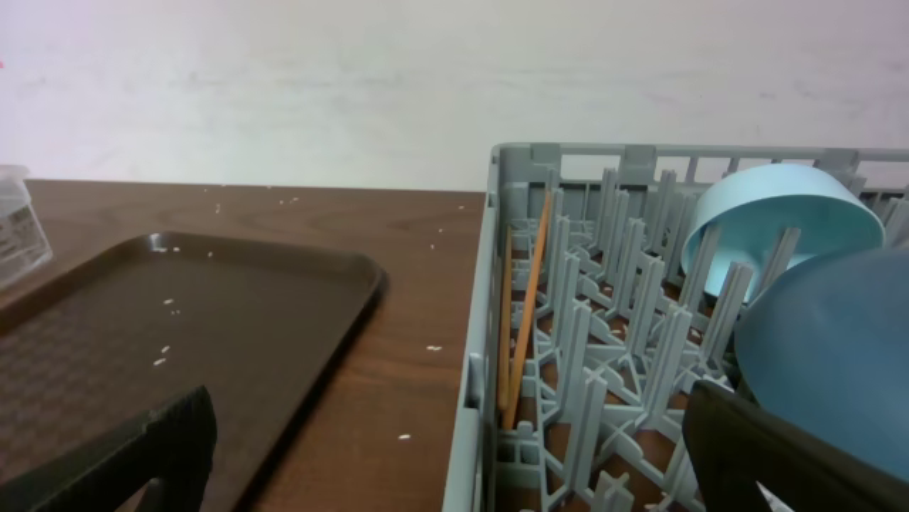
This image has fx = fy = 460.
To get my fingers lined up with the thin wooden chopsticks @ x=529, y=307, which way and how far do I move sideways? Answer in inches.
Answer: Should be 2.2 inches right.
How far is the thin wooden chopsticks @ x=529, y=307 in front of your fingers, counting only the direction they point? Answer in inches.
Answer: Estimated 8.8 inches.
